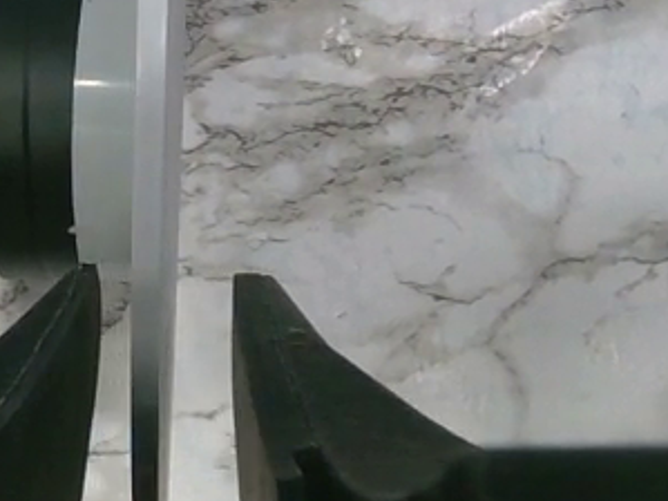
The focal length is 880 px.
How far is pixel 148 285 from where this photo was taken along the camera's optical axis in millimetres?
118

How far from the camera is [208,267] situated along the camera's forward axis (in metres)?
0.29

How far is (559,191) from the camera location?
0.31m

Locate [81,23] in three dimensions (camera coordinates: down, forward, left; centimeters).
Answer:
(-3.9, 14.4, 4.3)

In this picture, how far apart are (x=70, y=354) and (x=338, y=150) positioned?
19.6 cm

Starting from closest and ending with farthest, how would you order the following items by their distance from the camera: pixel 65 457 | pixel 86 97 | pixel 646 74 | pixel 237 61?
pixel 65 457 → pixel 86 97 → pixel 237 61 → pixel 646 74

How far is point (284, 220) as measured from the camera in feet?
0.97

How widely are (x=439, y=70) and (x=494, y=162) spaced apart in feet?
0.12

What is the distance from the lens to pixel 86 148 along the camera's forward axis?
0.15 metres

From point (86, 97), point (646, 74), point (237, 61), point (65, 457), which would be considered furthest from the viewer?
point (646, 74)

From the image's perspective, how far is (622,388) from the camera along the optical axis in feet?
1.06

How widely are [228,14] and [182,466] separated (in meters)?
0.15

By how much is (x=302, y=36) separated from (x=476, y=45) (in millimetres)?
59

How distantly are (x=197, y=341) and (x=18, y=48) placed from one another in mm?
167

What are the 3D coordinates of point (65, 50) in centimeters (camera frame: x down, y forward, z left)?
(-3.4, 14.4, 4.6)

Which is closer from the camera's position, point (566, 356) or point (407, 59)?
point (407, 59)

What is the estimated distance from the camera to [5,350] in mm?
101

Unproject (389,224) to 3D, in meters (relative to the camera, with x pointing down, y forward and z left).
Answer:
(-0.009, 0.302, -0.018)

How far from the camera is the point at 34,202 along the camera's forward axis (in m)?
0.15

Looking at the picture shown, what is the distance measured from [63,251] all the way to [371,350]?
0.532 feet

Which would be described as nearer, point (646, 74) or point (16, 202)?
point (16, 202)

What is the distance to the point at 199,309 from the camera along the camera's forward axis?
0.968 ft

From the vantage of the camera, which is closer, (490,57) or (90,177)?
(90,177)
